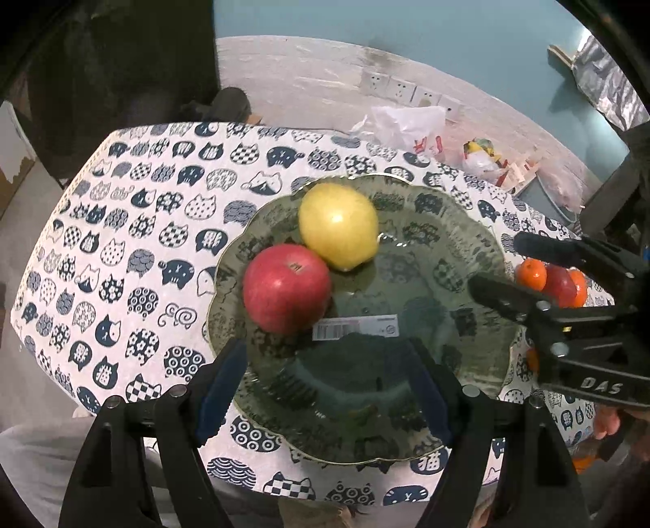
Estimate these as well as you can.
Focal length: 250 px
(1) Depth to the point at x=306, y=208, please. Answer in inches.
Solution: 7.8 inches
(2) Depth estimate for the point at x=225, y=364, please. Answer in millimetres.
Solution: 86 millimetres
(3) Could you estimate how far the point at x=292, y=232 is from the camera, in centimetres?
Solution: 25.1 centimetres
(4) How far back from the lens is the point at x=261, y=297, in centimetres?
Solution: 16.6 centimetres
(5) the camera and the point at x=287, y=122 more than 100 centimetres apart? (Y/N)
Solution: N
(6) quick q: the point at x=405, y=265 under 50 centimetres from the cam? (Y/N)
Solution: Y
